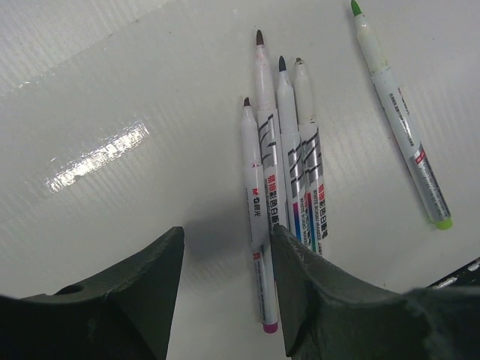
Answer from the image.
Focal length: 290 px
Prompt: For someone looking through this camera's viewfinder, is the green cap at <442, 225> on their right or left? Format: JSON
Response: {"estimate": "right"}

Prompt: Tracing a straight line with your finger from the purple cap at <271, 329> toward the green cap at <442, 225>, do you move right or left? Format: JSON
Response: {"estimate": "right"}

Prompt: If you read the image row by row starting at the bottom edge, which of the purple cap at <271, 329> or the green cap at <442, 225> comes up first? Format: JSON
Response: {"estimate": "the purple cap"}

